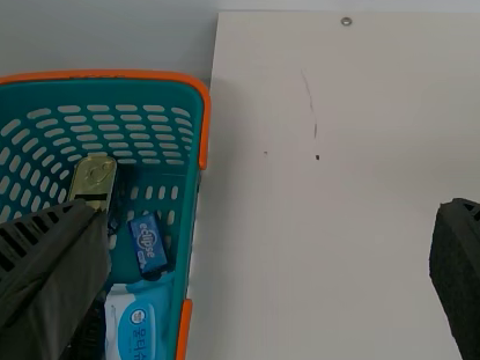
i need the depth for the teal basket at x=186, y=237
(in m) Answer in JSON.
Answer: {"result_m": 0.406}
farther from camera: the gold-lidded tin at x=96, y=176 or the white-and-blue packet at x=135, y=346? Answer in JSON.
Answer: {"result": "gold-lidded tin"}
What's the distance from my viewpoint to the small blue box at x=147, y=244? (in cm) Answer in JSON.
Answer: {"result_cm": 57.1}
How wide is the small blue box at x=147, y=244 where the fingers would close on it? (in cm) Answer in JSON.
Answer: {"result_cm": 3.8}
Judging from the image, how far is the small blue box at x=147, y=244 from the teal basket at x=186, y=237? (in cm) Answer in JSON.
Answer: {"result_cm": 19.1}
